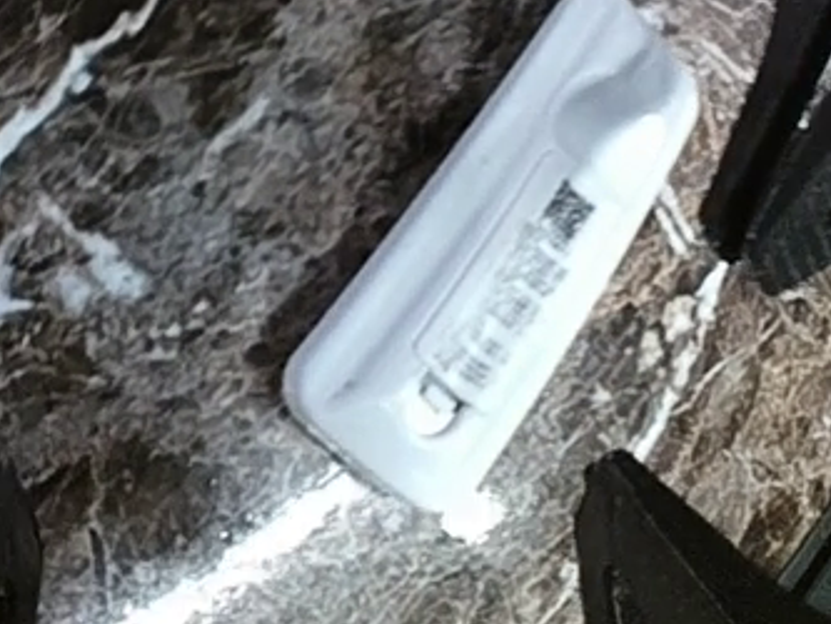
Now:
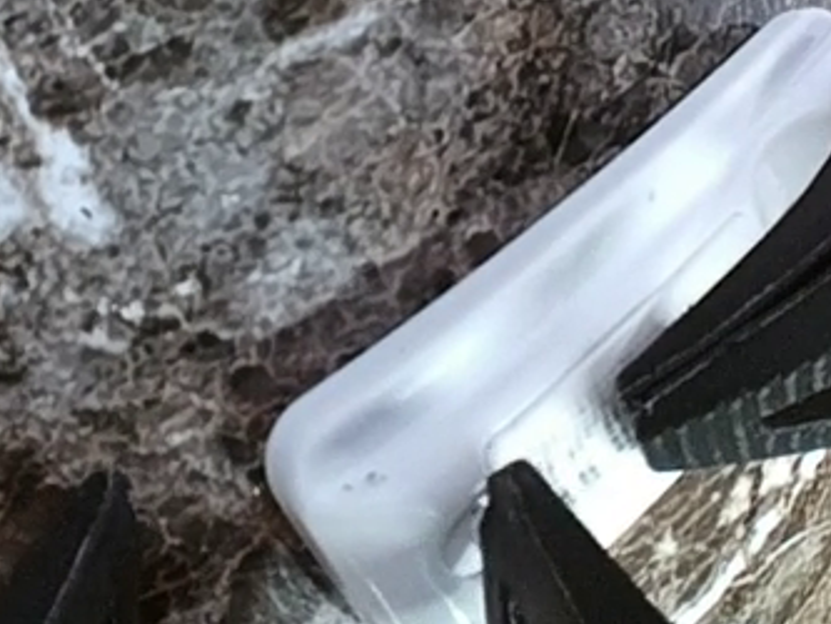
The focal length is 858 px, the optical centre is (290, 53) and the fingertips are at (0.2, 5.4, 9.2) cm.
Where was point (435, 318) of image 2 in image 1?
[364, 277]
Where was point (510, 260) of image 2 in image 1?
[403, 227]
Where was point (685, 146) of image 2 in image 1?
[504, 117]
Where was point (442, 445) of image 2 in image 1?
[391, 352]
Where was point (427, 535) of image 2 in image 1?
[400, 415]
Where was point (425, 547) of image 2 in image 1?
[401, 423]
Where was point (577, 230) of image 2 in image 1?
[441, 197]
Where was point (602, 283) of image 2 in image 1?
[463, 226]
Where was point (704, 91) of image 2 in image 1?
[513, 74]
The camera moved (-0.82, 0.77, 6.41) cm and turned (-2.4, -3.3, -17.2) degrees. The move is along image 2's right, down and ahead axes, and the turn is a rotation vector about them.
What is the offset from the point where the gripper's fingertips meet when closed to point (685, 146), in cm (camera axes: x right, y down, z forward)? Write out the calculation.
In image 1: (504, 117)
Lens distortion: too large to triangulate
Depth ≈ 12.2 cm
Right of the camera ≈ 6.1 cm
Down from the camera ≈ 1.4 cm
Offset = (right, down, depth) − fingertips = (6.1, 1.4, 12.2) − (0.2, 5.4, 9.2) = (5.9, -4.0, 3.0) cm
Between the fingers? no
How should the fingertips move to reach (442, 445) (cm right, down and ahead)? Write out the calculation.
In image 1: (391, 352)
Lens distortion: too large to triangulate
Depth ≈ 9.7 cm
Right of the camera ≈ 1.9 cm
Down from the camera ≈ 4.8 cm
Offset = (right, down, depth) − fingertips = (1.9, 4.8, 9.7) − (0.2, 5.4, 9.2) = (1.7, -0.6, 0.5) cm
Between the fingers? maybe
